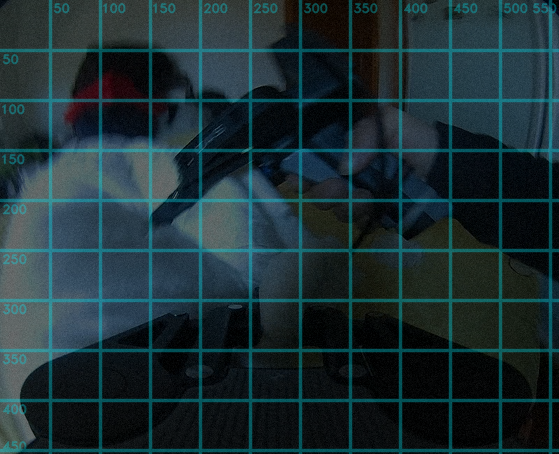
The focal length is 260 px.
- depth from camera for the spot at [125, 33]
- 1339 mm.
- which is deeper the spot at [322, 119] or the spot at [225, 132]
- The spot at [322, 119].
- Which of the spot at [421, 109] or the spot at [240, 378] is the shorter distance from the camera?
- The spot at [240, 378].
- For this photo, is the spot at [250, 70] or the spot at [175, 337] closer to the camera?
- The spot at [175, 337].
